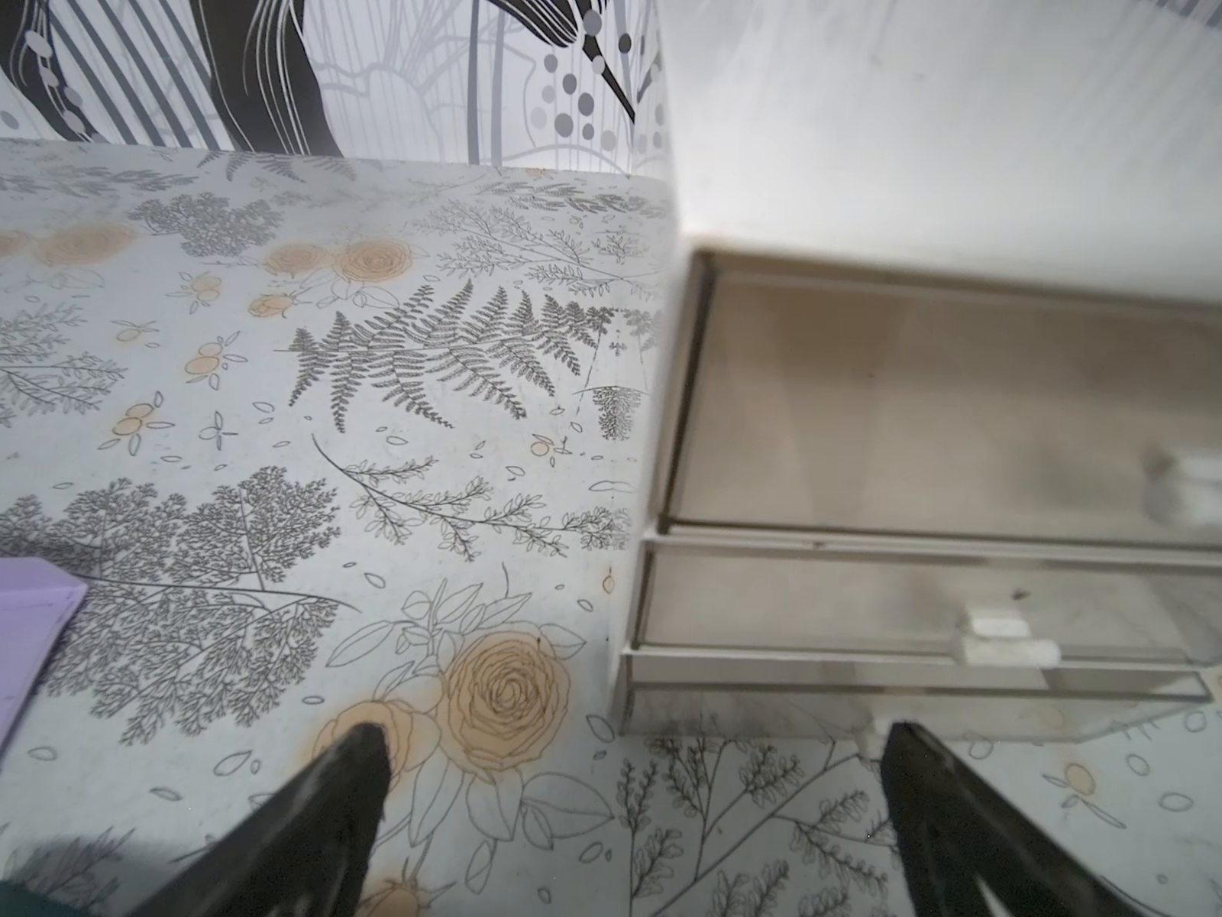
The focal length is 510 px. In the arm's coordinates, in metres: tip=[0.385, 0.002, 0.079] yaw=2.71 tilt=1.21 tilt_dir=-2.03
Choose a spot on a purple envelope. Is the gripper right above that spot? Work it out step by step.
Purple envelope: pixel (33, 600)
Where the gripper would land: (617, 820)
Gap right in the picture ~ -0.187 m
Gap up in the picture ~ 0.049 m
Picture right, in the arm's axes = (cos(yaw), sin(yaw)) = (cos(2.71), sin(2.71)) = (-0.908, 0.418)
Picture up, in the arm's axes = (-sin(yaw), cos(yaw)) = (-0.418, -0.908)
Move = gap right * picture right + gap up * picture up = -0.187 * (-0.908, 0.418) + 0.049 * (-0.418, -0.908) = (0.149, -0.123) m
New position = tip + move = (0.385, 0.002) + (0.149, -0.123) = (0.534, -0.121) m
Length of the move = sqrt(0.149**2 + (-0.123)**2) = 0.193 m
Lined up (within 0.02 m)? 0.193 >= 0.02, so no
